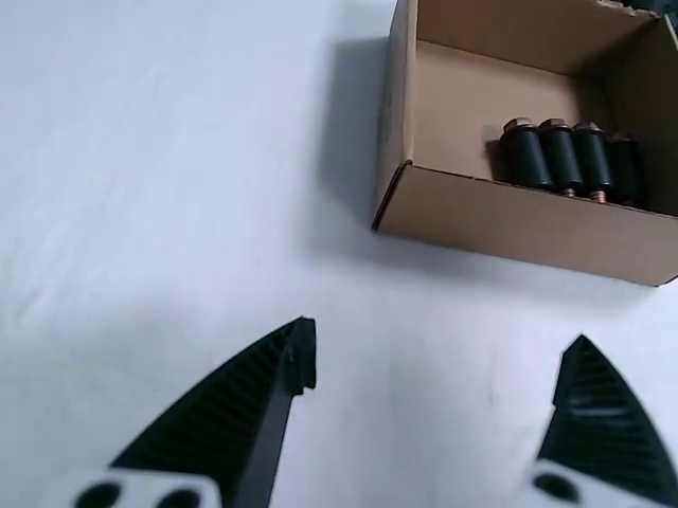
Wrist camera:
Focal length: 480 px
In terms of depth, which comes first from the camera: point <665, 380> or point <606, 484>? Point <606, 484> is closer.
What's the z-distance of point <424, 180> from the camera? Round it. Depth: 0.19 m.
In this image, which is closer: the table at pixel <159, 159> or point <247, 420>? Looks like point <247, 420>.
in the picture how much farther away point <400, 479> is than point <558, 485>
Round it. Point <400, 479> is 0.10 m farther back.
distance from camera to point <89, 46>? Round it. Approximately 0.26 m.
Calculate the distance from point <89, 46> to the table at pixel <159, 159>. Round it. That's roughly 0.09 m.
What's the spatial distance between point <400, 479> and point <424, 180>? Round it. approx 0.11 m
